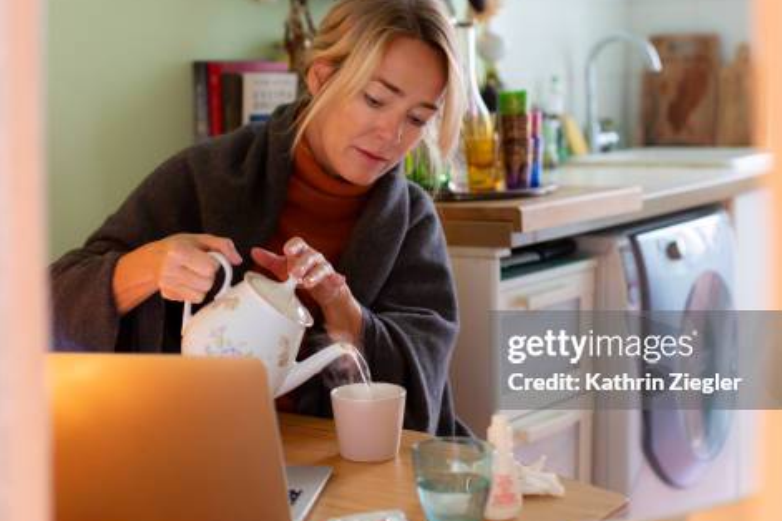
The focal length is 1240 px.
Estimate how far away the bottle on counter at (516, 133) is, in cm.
247.1
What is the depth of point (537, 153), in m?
2.498
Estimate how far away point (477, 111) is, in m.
2.443
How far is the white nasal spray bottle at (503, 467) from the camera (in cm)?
116.7
